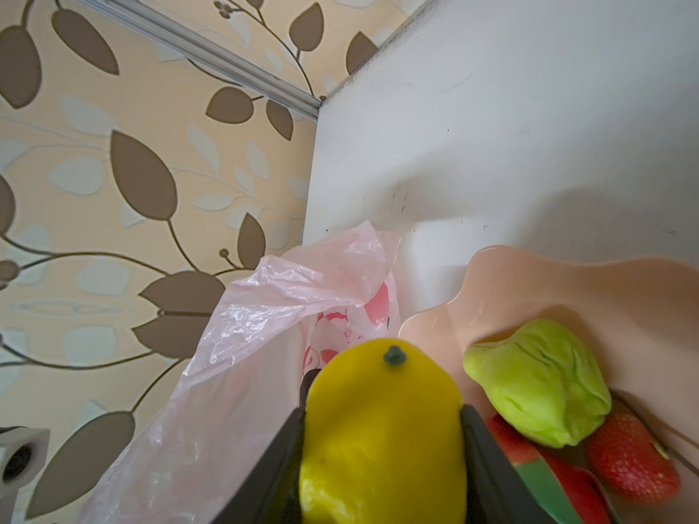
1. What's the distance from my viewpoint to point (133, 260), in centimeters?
About 55.5 cm.
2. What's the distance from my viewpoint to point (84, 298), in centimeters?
About 52.3 cm.
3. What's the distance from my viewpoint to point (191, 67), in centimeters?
About 60.6 cm.
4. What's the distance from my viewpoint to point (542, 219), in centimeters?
About 22.2 cm.
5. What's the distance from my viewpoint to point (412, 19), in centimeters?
About 42.2 cm.
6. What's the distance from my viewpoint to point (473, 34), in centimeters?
About 31.4 cm.
